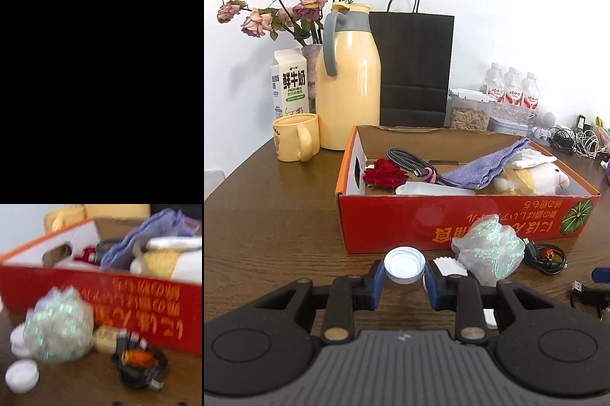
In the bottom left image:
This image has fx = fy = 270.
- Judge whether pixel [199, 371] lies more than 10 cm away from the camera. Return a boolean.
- True
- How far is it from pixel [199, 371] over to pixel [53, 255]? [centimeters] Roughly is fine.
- 28 cm or so.
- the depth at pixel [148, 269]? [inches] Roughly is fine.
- 10 in or so.
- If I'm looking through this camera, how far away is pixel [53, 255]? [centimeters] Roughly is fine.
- 41 cm or so.
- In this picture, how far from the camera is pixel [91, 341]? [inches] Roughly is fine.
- Pixel [91, 341] sits about 10 in away.
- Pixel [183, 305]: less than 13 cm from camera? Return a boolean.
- False
